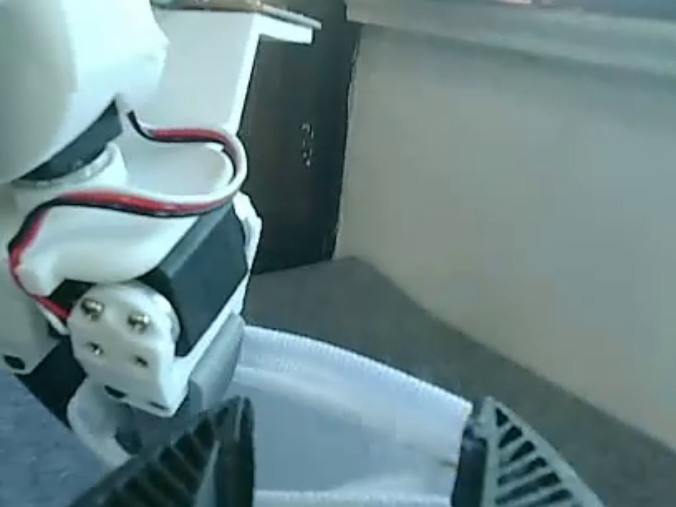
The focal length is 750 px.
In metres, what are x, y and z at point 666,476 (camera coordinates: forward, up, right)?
(0.484, -0.143, 0.210)

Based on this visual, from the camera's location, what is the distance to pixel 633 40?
45.8 centimetres

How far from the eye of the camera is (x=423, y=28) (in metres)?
0.594

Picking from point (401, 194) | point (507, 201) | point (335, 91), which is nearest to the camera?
point (507, 201)

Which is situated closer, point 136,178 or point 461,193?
point 136,178

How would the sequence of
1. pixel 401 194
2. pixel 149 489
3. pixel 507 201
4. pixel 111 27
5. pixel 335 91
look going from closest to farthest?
pixel 149 489 → pixel 111 27 → pixel 507 201 → pixel 401 194 → pixel 335 91

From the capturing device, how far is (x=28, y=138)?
5.43 inches

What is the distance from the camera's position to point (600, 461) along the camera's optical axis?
493 millimetres

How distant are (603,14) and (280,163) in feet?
1.236

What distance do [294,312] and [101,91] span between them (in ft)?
1.723

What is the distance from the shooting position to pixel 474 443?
0.115 m

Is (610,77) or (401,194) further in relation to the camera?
(401,194)

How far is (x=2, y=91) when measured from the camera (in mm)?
134

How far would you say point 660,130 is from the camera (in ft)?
1.588

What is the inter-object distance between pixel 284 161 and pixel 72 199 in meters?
0.607

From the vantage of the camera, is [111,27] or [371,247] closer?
[111,27]

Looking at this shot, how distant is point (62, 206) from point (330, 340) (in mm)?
454

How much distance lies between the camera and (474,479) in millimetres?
113

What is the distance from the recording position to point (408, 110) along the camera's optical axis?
0.661 m

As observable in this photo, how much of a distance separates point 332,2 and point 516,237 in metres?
0.304

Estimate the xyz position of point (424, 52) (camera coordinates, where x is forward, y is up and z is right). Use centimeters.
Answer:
(63.5, 16.8, 7.3)

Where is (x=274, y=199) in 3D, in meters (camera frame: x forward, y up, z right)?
(0.783, 0.057, -0.067)

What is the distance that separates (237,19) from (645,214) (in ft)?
1.240
